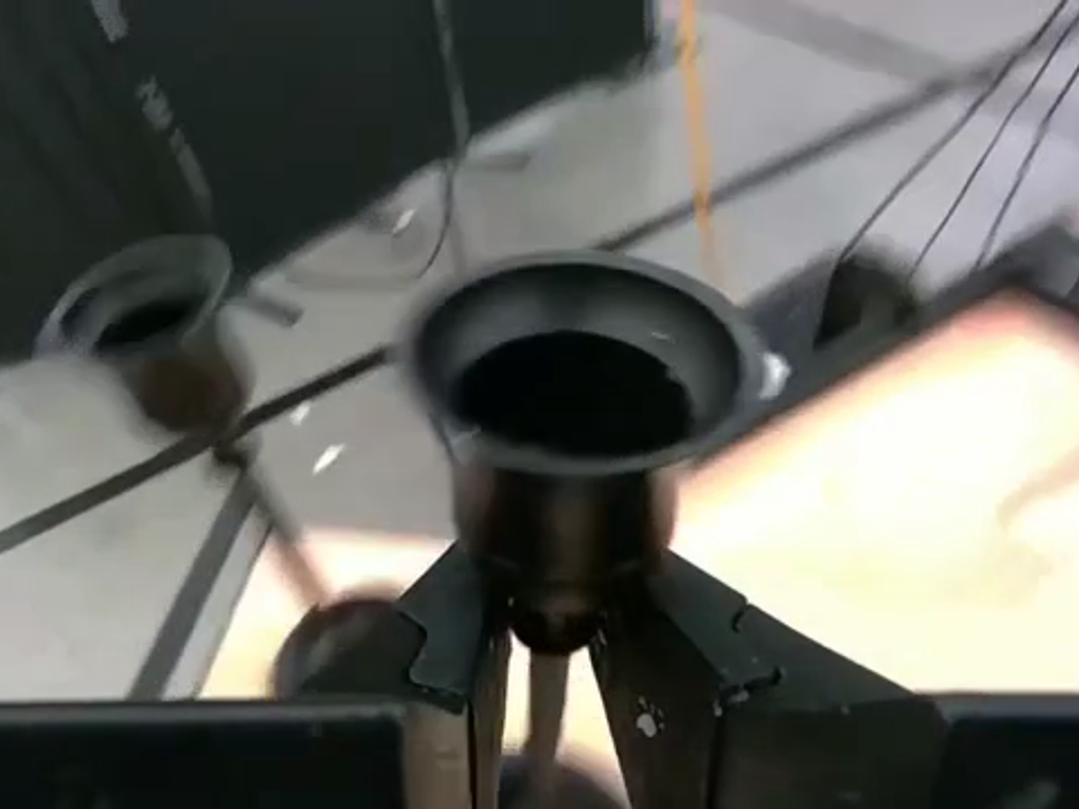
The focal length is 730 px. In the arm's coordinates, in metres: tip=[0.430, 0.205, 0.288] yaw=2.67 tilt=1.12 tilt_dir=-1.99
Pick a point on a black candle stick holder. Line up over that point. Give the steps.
Black candle stick holder: at (576, 394)
Spot straight below the gripper: (535, 538)
Error right in the picture ~ 0.007 m
Error up in the picture ~ 0.004 m
Picture right, in the arm's axes = (cos(yaw), sin(yaw)) = (cos(2.67), sin(2.67)) = (-0.891, 0.454)
Picture up, in the arm's axes = (-sin(yaw), cos(yaw)) = (-0.454, -0.891)
Move = error right * picture right + error up * picture up = 0.007 * (-0.891, 0.454) + 0.004 * (-0.454, -0.891) = (-0.008, 0.000) m
Target = tip + move = (0.430, 0.205) + (-0.008, 0.000) = (0.422, 0.205) m
Distance to move = sqrt((-0.008)**2 + 0.000**2) = 0.008 m
Lined up already (within 0.02 m)? 0.008 < 0.02, so yes
